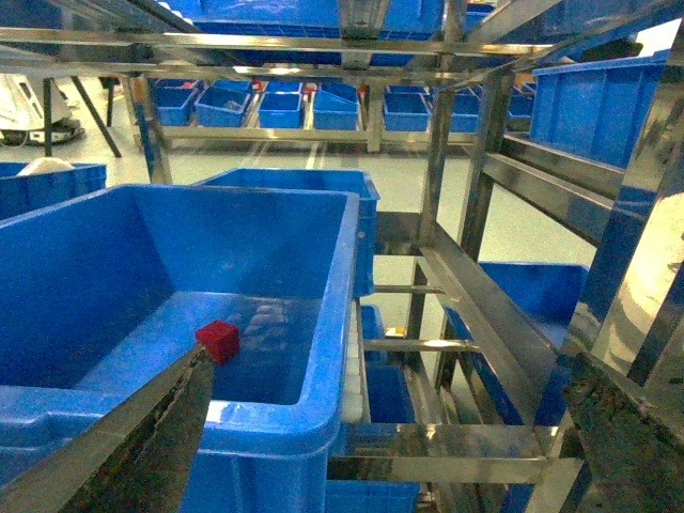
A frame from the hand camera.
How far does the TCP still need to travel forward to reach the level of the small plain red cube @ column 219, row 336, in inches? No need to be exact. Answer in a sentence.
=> Ignoring sideways offset, the small plain red cube @ column 219, row 336 is ahead of the fingertips along the gripper's axis by 12 in.
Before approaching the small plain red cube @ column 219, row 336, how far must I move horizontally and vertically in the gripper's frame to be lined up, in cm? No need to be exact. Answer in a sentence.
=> Aligning the claw with the small plain red cube @ column 219, row 336 in the gripper frame takes 16 cm left and 25 cm down.
